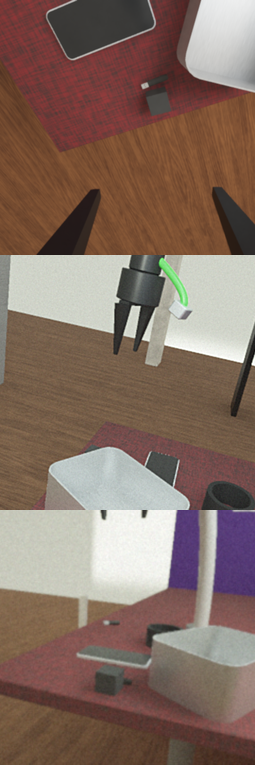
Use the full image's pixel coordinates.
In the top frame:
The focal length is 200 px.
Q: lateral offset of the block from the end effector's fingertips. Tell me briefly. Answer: Looks like 5 mm right.
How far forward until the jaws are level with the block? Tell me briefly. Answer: 233 mm forward.
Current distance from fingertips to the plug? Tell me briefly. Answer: approx 257 mm
